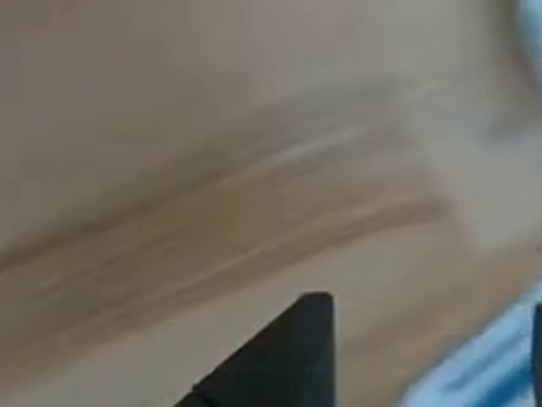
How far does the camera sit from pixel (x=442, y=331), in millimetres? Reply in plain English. Pixel (x=442, y=331) appears at a camera distance of 144 millimetres.
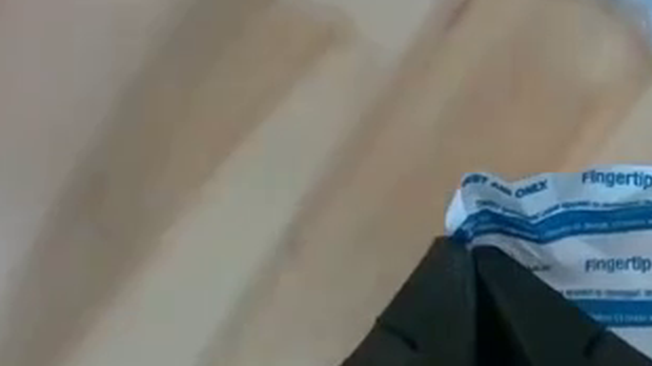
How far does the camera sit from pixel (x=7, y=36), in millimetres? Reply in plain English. Pixel (x=7, y=36) appears at a camera distance of 149 millimetres.
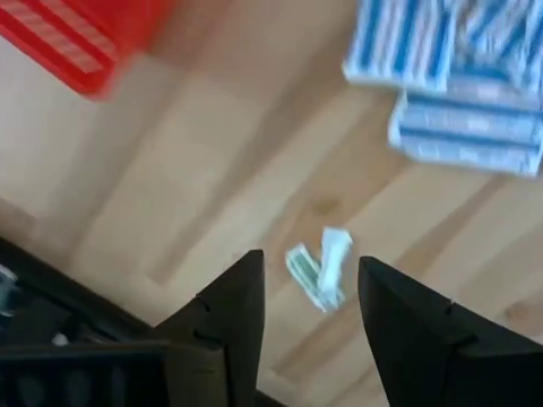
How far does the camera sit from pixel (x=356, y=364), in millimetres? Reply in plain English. Pixel (x=356, y=364) appears at a camera distance of 306 millimetres.
